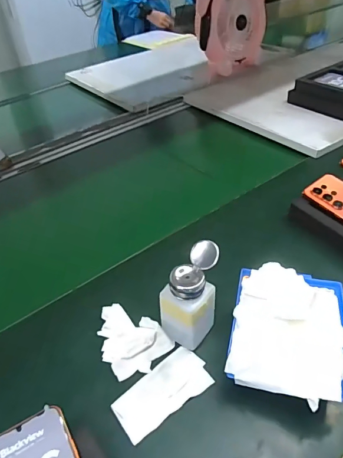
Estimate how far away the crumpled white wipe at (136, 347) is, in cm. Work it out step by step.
Endpoints: (102, 308), (151, 366)
Real size ≈ 9.7 cm
Size in the image = √((151 − 102)² + (366 − 308)²) = 76 px
Focal length ≈ 370 px
Distance = focal length × real size / size in the image = 370 × 9.7 / 76 = 47.2 cm
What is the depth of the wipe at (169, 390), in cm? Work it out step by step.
Endpoints: (121, 425), (203, 360)
Real size ≈ 12.0 cm
Size in the image = √((203 − 121)² + (425 − 360)²) = 105 px
Distance = focal length × real size / size in the image = 370 × 12.0 / 105 = 42.3 cm
